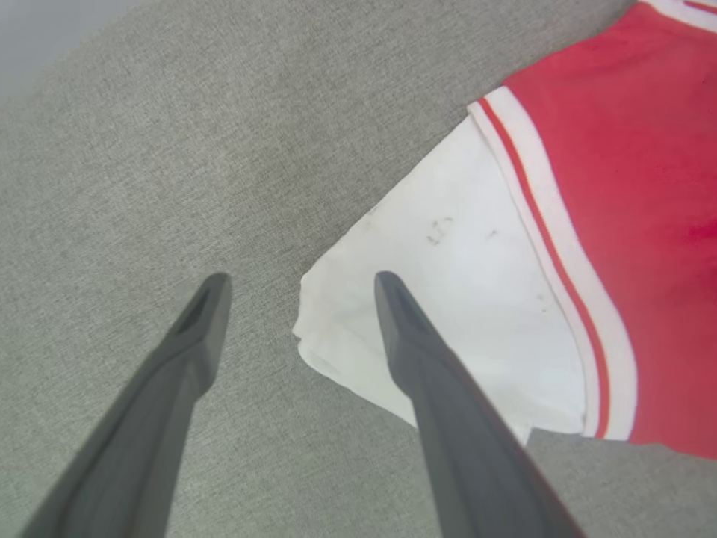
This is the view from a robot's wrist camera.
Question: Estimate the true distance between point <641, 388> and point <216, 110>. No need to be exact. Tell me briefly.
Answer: Looks like 226 mm.

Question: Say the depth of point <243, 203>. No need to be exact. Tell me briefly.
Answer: I'd estimate 166 mm.

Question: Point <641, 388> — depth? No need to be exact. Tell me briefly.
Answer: The depth is 163 mm.

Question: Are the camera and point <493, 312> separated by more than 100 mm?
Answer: Yes.

